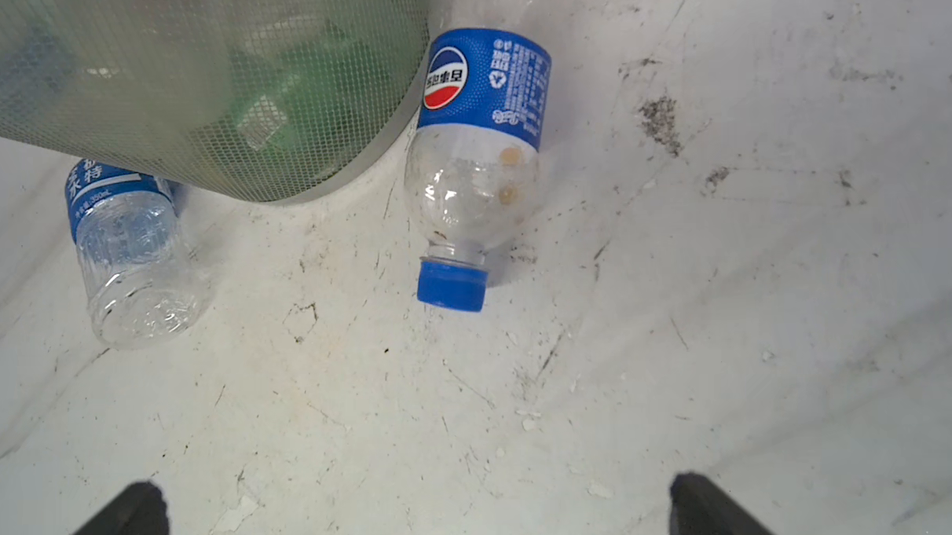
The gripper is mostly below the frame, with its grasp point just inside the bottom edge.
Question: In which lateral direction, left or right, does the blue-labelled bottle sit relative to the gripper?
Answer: left

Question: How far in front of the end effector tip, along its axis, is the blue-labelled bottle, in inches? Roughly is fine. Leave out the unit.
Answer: 9

